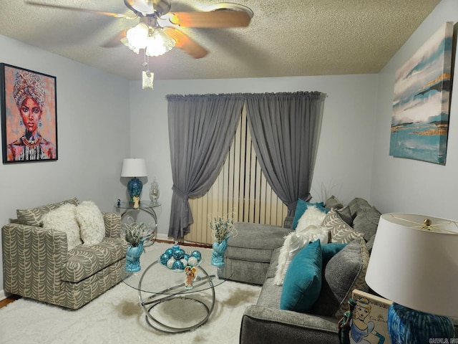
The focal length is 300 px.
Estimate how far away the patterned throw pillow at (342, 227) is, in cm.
242.7
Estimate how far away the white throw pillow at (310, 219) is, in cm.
306.6
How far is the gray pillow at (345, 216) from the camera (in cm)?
294.5
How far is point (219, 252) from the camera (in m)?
2.66
